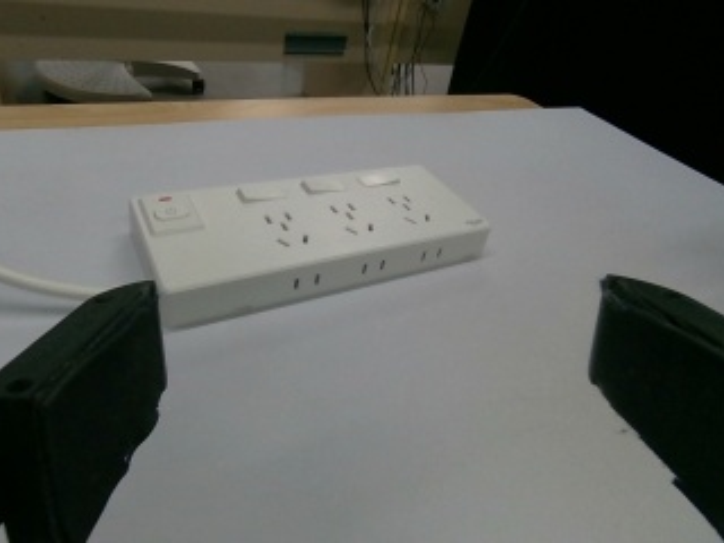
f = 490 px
(1) Of the two, the white power strip at pixel 311,231 and the point at 295,91, which one is farther back?
Solution: Of the white power strip at pixel 311,231 and the point at 295,91, the more distant from the viewpoint is the point at 295,91.
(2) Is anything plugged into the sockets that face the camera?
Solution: No, they're all empty.
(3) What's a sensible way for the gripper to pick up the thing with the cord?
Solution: Grip across its narrower width, avoiding the cord and switches.
(4) What's the z-distance of the point at 333,200 from the camera?
Solution: The picture puts the point at 333,200 at a depth of 316 mm.
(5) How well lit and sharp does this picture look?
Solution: It is rather dim and a little soft, with very dark areas at the upper right and on the gripper.
